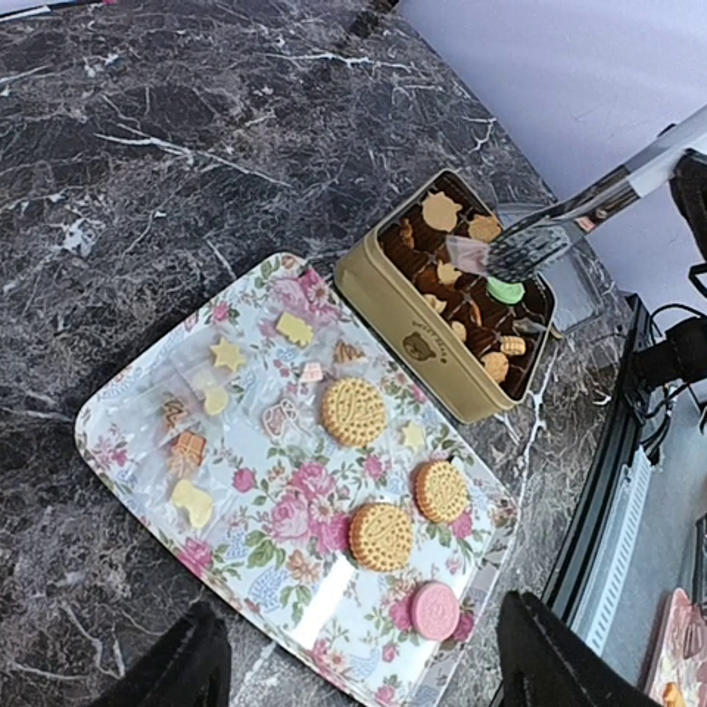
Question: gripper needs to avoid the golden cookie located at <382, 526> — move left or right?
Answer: Left.

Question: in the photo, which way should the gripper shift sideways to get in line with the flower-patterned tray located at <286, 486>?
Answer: Left.

